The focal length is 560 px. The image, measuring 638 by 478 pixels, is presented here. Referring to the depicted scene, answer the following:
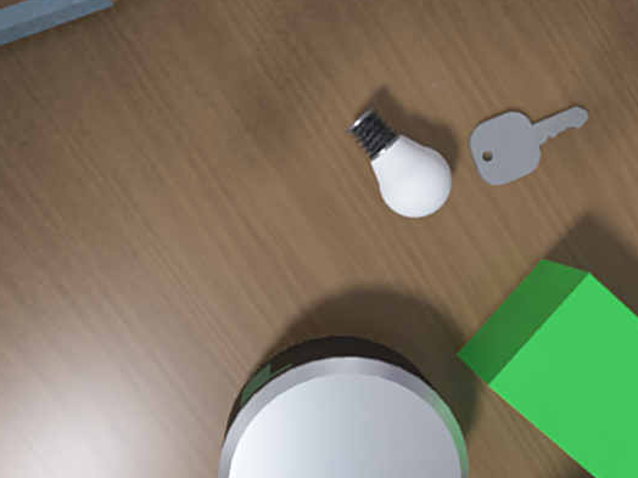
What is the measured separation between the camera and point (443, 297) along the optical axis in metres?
0.217

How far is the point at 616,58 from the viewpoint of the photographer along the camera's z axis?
213mm

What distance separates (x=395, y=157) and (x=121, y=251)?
0.105 m

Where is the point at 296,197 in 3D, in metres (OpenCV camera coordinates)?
(-0.008, -0.015, 0.209)

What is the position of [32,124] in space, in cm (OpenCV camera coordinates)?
(-10.2, -4.1, 19.9)

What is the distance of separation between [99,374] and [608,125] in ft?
0.700

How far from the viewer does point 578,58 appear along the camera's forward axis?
212 mm

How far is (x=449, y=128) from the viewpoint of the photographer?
21.1cm

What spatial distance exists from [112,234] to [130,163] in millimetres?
27

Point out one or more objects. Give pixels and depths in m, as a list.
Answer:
- bulb [403,167]: 0.189 m
- key [515,142]: 0.210 m
- can [341,448]: 0.184 m
- block [593,383]: 0.189 m
- pencil [24,18]: 0.186 m

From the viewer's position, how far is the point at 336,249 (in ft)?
0.697

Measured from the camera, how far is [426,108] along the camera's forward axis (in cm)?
20.9

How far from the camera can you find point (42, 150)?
0.658ft

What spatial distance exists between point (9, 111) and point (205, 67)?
0.071 metres

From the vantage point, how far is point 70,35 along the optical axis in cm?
19.7
